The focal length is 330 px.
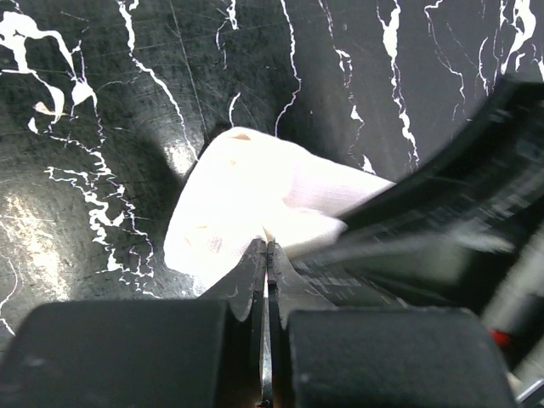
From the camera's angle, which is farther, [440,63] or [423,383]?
[440,63]

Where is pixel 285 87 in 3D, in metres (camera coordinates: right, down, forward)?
(0.007, -0.065, 0.181)

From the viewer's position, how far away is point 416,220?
0.383 ft

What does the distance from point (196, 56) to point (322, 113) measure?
0.08 metres

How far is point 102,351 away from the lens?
0.03 m

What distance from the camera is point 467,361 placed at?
0.102 feet

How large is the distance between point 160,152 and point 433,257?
0.423ft

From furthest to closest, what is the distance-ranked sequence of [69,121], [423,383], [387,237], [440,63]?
1. [440,63]
2. [69,121]
3. [387,237]
4. [423,383]

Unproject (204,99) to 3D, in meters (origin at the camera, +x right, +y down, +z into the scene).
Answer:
(-0.034, -0.054, 0.165)

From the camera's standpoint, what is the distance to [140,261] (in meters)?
0.17

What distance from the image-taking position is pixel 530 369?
107 millimetres

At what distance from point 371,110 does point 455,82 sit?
2.96 inches

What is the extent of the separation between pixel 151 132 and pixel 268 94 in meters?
0.06

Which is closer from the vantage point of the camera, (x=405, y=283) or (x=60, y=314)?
(x=60, y=314)

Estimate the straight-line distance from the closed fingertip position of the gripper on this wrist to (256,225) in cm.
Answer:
1.2

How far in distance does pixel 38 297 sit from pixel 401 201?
0.17m

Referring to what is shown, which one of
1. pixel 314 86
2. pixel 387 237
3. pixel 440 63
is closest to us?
pixel 387 237

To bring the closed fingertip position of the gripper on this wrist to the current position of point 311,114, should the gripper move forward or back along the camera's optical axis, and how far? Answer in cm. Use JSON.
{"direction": "forward", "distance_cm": 4.1}

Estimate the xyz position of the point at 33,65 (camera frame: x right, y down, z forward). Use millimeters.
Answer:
(-99, -59, 135)

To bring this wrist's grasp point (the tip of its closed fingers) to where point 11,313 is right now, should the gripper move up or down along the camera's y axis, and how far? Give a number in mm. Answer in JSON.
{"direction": "down", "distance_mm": 30}

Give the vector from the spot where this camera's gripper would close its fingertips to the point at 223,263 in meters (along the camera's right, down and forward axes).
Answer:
(-0.021, 0.007, 0.005)

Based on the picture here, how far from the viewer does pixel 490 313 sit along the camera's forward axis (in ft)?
0.35

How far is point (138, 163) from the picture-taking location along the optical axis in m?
0.16

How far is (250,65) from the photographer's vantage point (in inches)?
6.72

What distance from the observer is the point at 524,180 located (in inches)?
3.41

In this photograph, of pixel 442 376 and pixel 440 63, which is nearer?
pixel 442 376

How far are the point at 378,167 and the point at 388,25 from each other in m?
0.09
